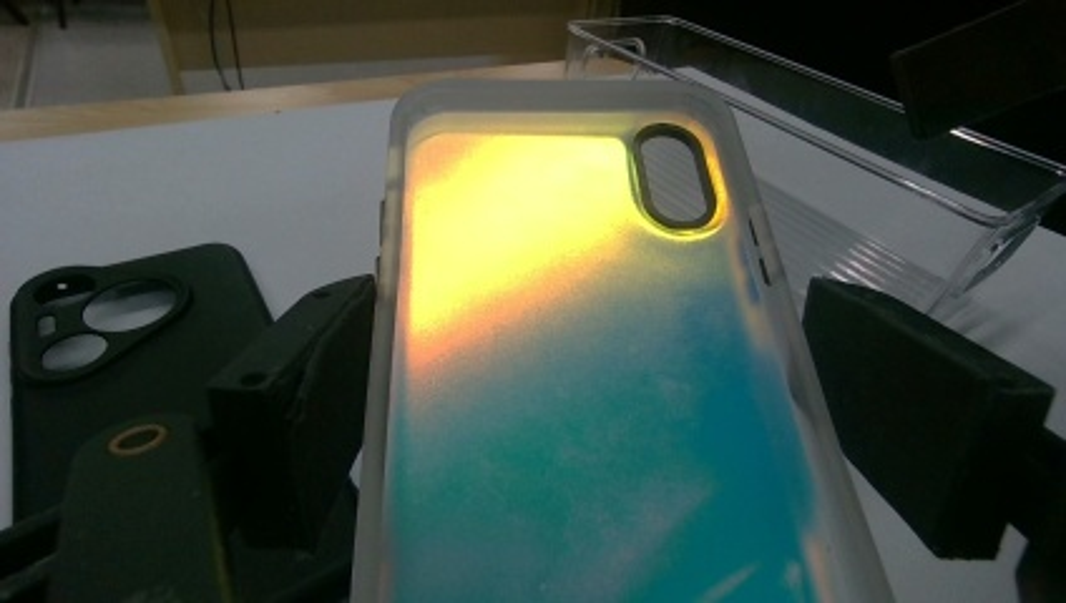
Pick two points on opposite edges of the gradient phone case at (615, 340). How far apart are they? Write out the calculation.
True size ≈ 6.5 cm
Opposite edges: (375, 340), (800, 340)
Size in the image = 800 − 375 = 425 px
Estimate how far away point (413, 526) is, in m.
0.070
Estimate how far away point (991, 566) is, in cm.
17.2
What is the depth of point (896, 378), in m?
0.073
